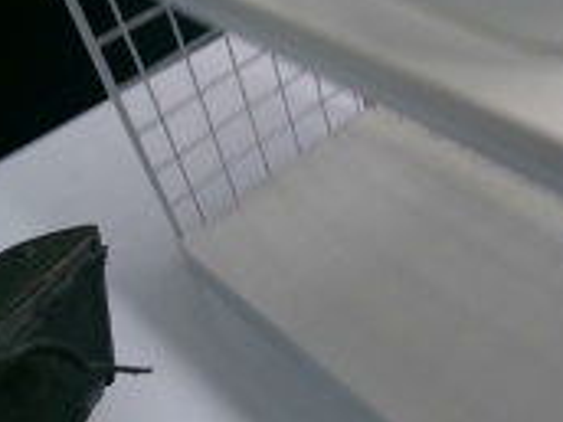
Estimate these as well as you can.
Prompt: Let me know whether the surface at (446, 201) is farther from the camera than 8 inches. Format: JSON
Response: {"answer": true}

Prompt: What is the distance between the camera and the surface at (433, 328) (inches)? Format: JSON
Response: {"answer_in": 12.8}

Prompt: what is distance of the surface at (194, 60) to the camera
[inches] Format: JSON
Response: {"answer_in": 22.7}

